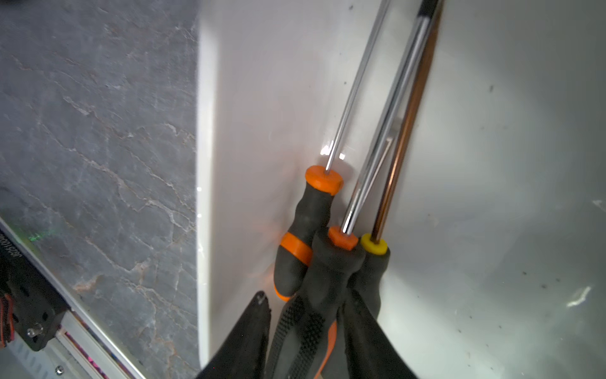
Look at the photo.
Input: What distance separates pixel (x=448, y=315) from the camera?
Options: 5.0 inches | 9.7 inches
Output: 5.0 inches
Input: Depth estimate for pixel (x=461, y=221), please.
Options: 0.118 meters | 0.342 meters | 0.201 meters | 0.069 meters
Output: 0.118 meters
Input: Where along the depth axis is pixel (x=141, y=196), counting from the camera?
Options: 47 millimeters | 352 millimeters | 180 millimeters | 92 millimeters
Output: 180 millimeters
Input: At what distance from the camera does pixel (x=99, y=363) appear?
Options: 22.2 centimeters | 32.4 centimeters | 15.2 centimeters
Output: 22.2 centimeters
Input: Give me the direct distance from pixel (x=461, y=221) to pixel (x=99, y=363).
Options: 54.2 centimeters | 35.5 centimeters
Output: 35.5 centimeters
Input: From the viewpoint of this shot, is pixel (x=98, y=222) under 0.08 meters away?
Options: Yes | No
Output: No
